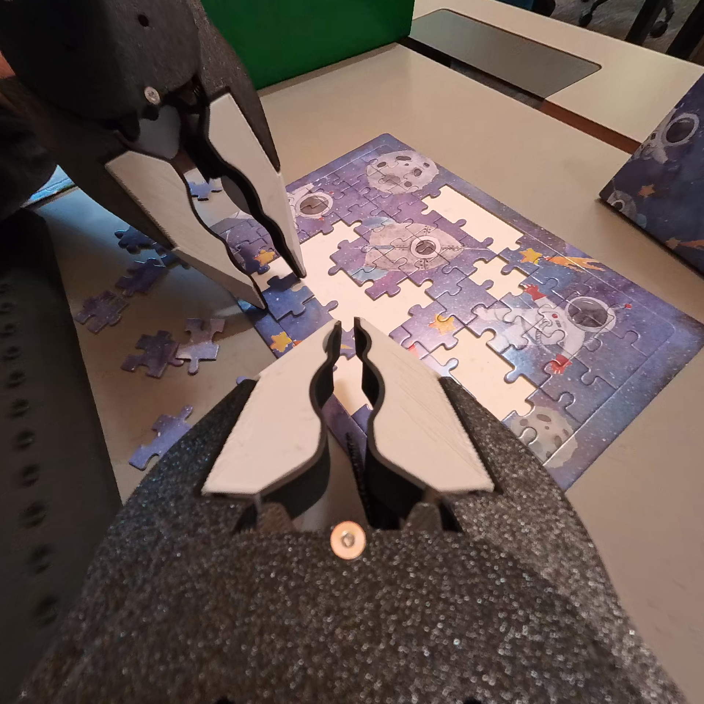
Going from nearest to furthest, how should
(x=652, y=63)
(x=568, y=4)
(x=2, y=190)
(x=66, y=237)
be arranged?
(x=2, y=190) < (x=66, y=237) < (x=652, y=63) < (x=568, y=4)

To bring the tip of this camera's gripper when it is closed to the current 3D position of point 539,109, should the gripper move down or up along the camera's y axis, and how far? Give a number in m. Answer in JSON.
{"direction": "up", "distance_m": 0.238}

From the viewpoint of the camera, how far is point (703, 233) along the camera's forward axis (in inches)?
7.43

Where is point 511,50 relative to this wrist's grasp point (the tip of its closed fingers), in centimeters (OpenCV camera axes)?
(19.1, -34.5, 20.0)

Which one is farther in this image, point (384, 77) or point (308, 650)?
point (384, 77)

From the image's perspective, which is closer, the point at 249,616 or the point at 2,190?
the point at 249,616

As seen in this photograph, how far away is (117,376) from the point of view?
19.6 centimetres

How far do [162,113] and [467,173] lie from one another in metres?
0.229

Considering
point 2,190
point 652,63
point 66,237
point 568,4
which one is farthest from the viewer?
point 568,4

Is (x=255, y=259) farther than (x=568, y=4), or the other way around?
(x=568, y=4)

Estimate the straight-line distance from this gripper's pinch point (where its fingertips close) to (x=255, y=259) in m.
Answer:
0.125

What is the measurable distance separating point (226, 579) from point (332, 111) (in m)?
0.407

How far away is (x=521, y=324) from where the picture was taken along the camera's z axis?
19.0 centimetres

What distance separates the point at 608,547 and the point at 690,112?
0.838 feet

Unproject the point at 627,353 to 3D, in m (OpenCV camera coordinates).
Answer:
(0.164, 0.001, 0.176)

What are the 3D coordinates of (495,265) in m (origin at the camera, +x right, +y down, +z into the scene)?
(0.104, -0.062, 0.213)

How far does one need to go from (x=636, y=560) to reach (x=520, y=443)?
0.126 metres

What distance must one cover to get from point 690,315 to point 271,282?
275 millimetres

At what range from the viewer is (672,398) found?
6.39 inches

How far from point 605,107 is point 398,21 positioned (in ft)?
0.889

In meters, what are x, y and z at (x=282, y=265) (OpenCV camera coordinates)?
(-0.054, -0.067, 0.228)

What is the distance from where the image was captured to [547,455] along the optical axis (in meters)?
0.154

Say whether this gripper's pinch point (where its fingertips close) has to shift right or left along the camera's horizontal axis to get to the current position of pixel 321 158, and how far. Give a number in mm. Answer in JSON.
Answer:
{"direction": "left", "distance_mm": 29}

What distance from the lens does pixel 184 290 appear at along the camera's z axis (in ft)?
0.737

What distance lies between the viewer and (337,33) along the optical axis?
349 millimetres

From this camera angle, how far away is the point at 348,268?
22.2 centimetres

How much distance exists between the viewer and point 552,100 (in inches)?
11.77
